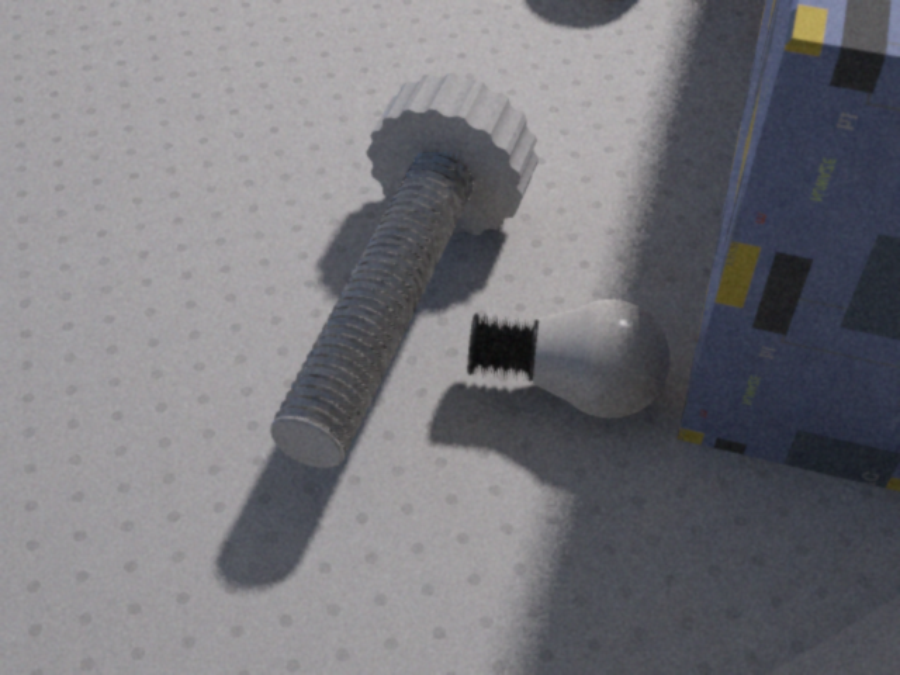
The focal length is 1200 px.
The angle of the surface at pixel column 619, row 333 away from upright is 76 deg.
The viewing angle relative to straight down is 39 deg.
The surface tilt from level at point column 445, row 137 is 90 deg.
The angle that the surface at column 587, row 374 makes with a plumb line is 29 deg.
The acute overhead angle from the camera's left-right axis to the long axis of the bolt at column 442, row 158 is 71 deg.
